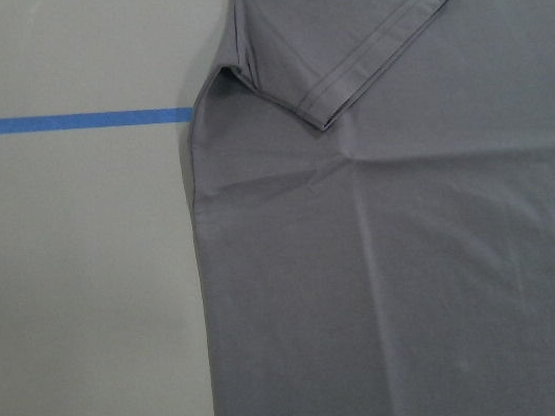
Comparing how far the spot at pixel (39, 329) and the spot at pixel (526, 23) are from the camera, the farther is the spot at pixel (526, 23).
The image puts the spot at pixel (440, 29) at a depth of 368 mm.
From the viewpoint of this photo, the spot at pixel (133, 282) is 288 mm away.
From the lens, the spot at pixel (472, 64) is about 365 mm away.
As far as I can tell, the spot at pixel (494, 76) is 365 mm from the camera.
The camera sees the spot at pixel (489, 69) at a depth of 366 mm.
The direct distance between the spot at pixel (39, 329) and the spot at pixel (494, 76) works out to 353 mm.
